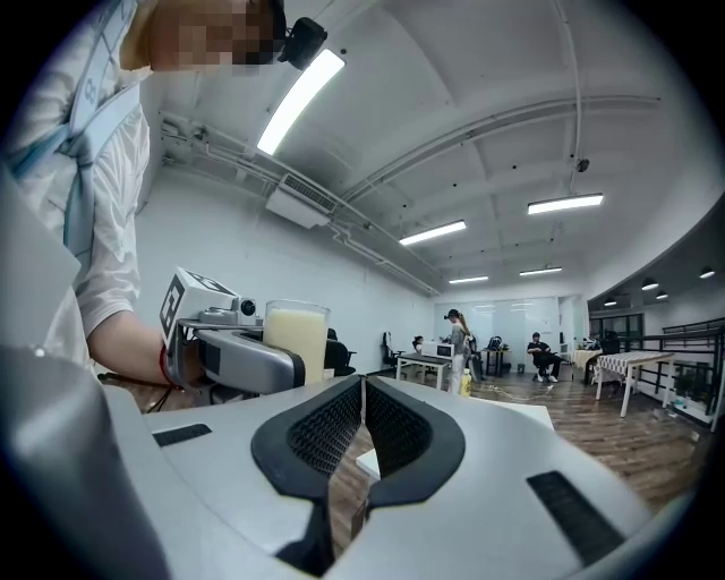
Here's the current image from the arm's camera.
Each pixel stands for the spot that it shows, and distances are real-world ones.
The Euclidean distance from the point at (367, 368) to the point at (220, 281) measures 11.6 ft.
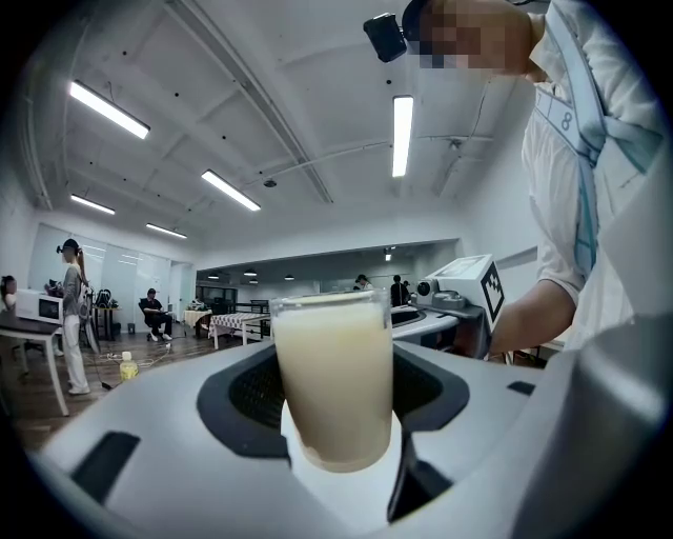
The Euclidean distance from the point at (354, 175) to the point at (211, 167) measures 9.7 ft.
